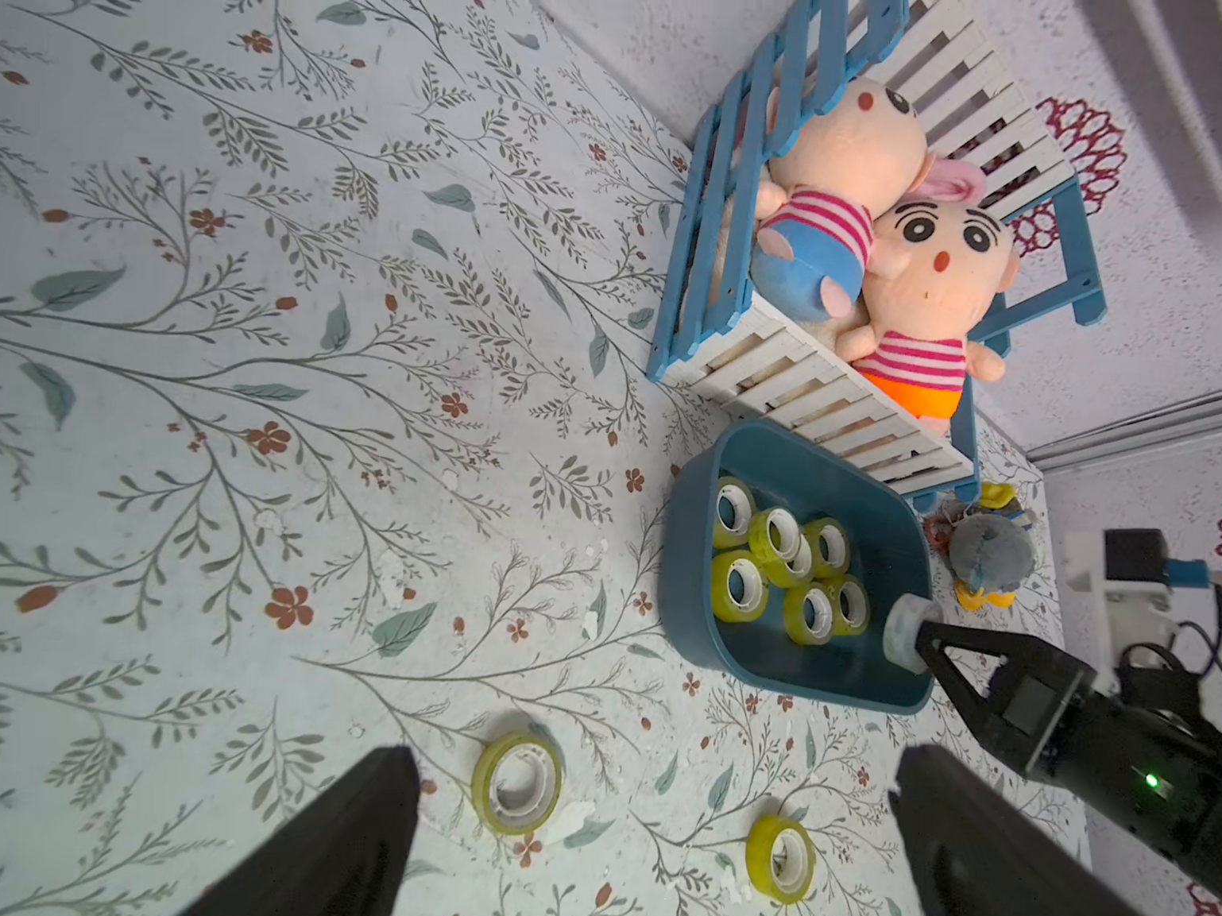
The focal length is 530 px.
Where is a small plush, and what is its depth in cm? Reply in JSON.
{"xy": [860, 160], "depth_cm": 39.2}
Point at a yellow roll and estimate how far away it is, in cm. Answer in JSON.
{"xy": [780, 848], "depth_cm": 37.9}
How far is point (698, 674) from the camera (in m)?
0.374
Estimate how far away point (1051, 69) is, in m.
0.450
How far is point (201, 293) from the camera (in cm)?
25.3
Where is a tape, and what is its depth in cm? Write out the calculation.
Location: (515, 782)
Edge pixels: (474, 774), (559, 795)
Apparent size = sqrt((559 - 474)**2 + (795 - 774)**2) = 88 px
Physical size ~ 4.7 cm
Distance = focal length * physical size / apparent size = 530 * 4.7 / 88 = 28.3 cm
